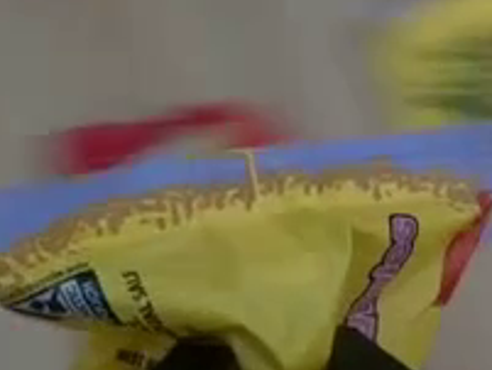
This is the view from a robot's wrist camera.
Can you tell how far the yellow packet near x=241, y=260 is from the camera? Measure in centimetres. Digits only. 9.4
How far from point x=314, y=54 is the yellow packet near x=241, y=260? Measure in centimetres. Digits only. 16.2
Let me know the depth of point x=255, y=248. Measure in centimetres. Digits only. 9.5
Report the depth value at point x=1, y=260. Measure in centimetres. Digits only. 9.9
